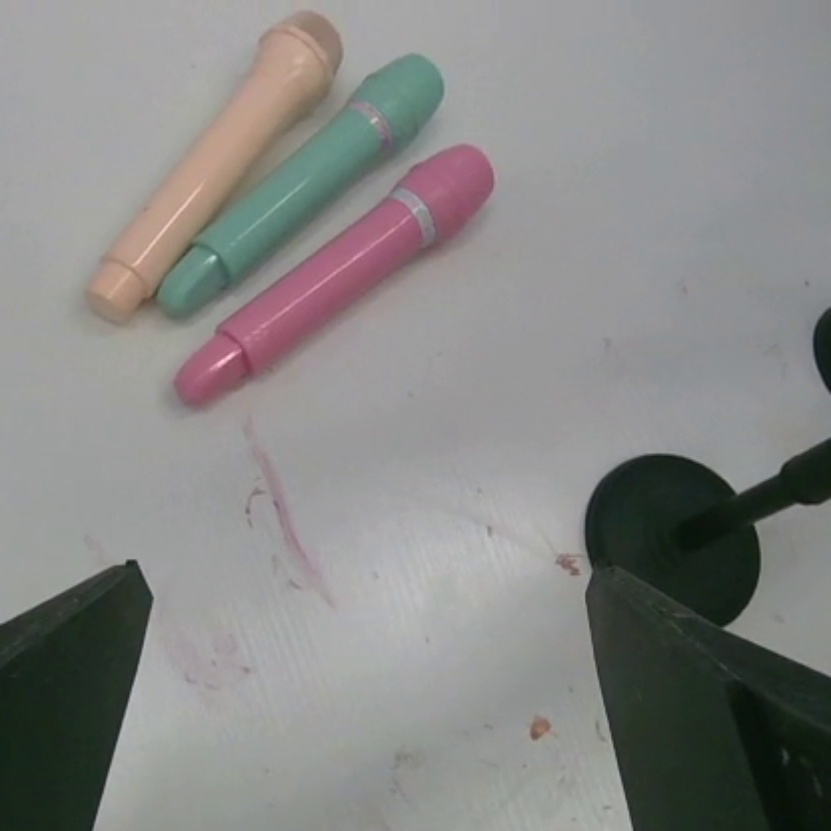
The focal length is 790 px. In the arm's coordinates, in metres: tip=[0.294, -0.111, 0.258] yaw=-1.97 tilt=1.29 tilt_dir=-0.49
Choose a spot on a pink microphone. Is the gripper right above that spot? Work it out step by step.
Pink microphone: at (430, 204)
Going straight down, the gripper lands at: (241, 725)
Offset right in the picture ~ 0.082 m
Offset up in the picture ~ 0.285 m
Picture right, in the arm's axes = (cos(yaw), sin(yaw)) = (cos(-1.97), sin(-1.97)) = (-0.389, -0.921)
Picture up, in the arm's axes = (-sin(yaw), cos(yaw)) = (0.921, -0.389)
Move = offset right * picture right + offset up * picture up = 0.082 * (-0.389, -0.921) + 0.285 * (0.921, -0.389) = (0.231, -0.186) m
New position = tip + move = (0.294, -0.111) + (0.231, -0.186) = (0.525, -0.297) m
Length of the move = sqrt(0.231**2 + (-0.186)**2) = 0.297 m
Lined up (within 0.02 m)? 0.297 >= 0.02, so no
